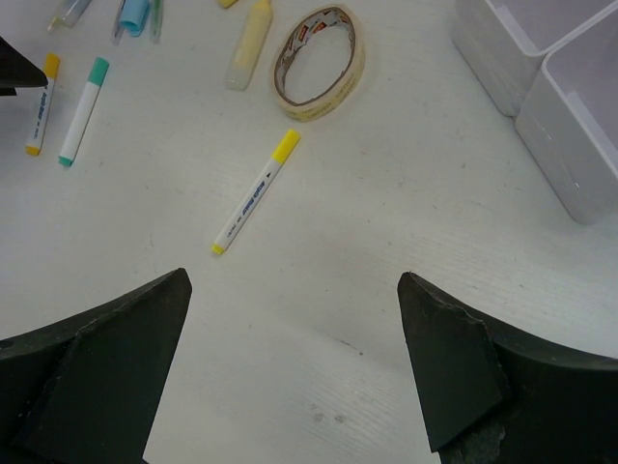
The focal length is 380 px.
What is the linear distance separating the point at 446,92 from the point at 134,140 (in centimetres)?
29.6

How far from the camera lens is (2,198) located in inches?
16.24

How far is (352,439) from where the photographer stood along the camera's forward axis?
0.868ft

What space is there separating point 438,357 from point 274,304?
0.207m

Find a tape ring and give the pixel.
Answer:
(319, 58)

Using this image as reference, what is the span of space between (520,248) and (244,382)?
0.226 meters

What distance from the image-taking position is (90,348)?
82mm

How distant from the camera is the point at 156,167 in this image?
363mm

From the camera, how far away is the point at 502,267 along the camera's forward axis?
26.2 centimetres

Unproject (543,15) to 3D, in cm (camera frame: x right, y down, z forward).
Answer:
(16.4, -15.5, 26.2)

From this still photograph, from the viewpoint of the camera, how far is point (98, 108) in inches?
15.81

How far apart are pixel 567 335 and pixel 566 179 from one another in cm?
10.1

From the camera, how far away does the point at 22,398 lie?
63 millimetres

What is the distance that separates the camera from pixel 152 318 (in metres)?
0.114

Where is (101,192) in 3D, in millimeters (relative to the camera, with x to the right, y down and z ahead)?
(-207, -45, 375)

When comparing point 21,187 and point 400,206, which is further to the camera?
point 21,187

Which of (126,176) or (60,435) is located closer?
(60,435)

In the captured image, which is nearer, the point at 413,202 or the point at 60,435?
the point at 60,435
